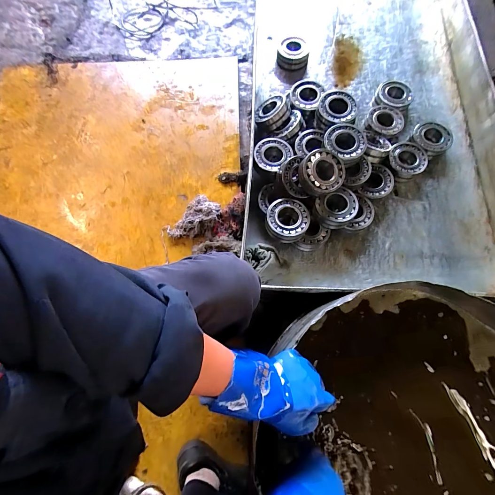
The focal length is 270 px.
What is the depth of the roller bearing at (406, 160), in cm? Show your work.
Endpoints: (388, 160), (428, 160)
Physical size: about 11.6 cm
Apparent size = 428 - 388 = 40 px
Depth = focal length * physical size / apparent size = 270 * 11.6 / 40 = 78.3 cm
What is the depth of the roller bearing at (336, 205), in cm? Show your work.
Endpoints: (318, 219), (358, 201)
Physical size: about 11.5 cm
Apparent size = sqrt((358 - 318)^2 + (219 - 201)^2) = 44 px
Depth = focal length * physical size / apparent size = 270 * 11.5 / 44 = 70.6 cm
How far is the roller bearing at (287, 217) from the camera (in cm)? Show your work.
Endpoints: (265, 220), (310, 220)
Physical size: about 11.9 cm
Apparent size = 310 - 265 = 45 px
Depth = focal length * physical size / apparent size = 270 * 11.9 / 45 = 71.4 cm
